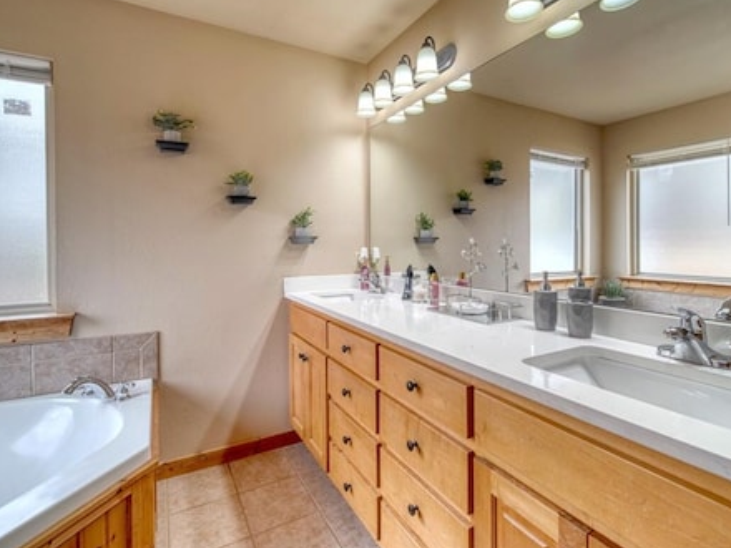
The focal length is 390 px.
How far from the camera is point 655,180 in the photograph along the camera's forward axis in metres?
1.16

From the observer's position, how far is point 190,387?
2.15m

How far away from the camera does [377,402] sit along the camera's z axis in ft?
4.70

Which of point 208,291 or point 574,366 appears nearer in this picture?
point 574,366

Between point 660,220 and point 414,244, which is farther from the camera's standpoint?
point 414,244

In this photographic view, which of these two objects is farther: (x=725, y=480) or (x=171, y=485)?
(x=171, y=485)

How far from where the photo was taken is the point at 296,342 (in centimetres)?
224

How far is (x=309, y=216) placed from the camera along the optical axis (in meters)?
2.40

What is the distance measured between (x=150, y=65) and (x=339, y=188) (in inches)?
47.4

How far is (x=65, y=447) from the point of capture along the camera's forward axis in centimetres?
156

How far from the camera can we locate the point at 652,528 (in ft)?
2.14

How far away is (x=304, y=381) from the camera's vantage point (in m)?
2.12

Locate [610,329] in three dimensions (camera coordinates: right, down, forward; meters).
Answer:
(0.76, 0.17, 1.24)

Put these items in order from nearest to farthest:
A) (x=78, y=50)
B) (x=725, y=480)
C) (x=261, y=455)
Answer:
(x=725, y=480) < (x=78, y=50) < (x=261, y=455)

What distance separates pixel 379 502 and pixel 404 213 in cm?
144

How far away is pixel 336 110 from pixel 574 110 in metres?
1.52

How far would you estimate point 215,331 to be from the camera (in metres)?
2.20

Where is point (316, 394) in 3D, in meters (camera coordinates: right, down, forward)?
(-0.24, 0.58, 1.98)

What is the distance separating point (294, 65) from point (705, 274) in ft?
7.34

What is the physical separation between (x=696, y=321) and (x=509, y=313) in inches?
25.3

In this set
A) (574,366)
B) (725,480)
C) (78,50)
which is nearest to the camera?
(725,480)

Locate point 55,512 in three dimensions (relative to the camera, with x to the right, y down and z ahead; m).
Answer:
(-0.77, 0.58, 1.02)

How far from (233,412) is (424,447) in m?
1.43
